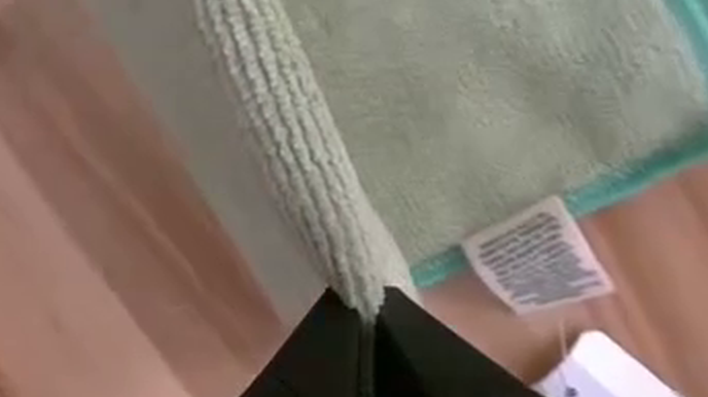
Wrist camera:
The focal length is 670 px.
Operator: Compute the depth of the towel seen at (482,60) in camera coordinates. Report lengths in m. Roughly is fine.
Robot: about 0.16 meters
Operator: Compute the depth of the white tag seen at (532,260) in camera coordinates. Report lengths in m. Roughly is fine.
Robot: about 0.17 meters
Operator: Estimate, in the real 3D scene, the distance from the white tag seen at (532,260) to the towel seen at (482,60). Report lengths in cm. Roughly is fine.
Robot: about 5 centimeters
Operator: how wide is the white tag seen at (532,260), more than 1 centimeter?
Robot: yes
